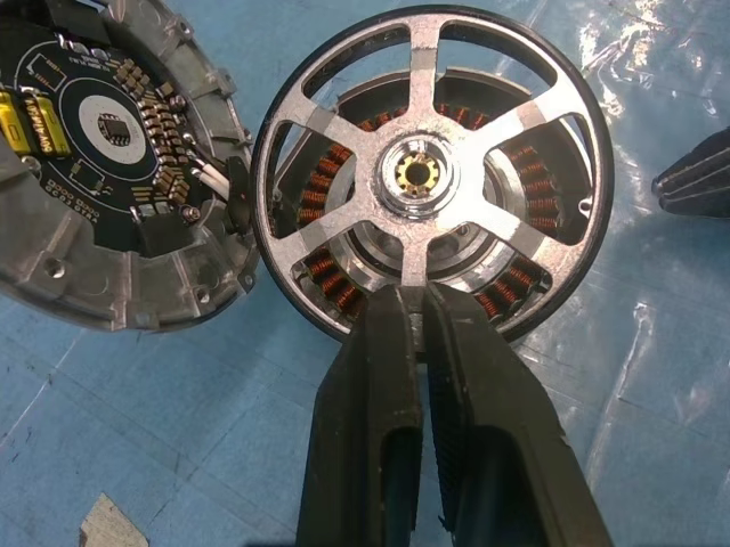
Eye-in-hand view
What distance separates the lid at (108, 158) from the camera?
9.8 centimeters

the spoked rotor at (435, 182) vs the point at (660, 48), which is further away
The point at (660, 48)

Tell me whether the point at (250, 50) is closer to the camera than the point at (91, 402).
No

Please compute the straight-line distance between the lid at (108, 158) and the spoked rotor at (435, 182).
7.1 centimeters

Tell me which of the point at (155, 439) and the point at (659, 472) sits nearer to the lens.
The point at (659, 472)

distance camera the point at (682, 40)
17.6 centimeters

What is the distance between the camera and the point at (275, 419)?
15.0 centimeters

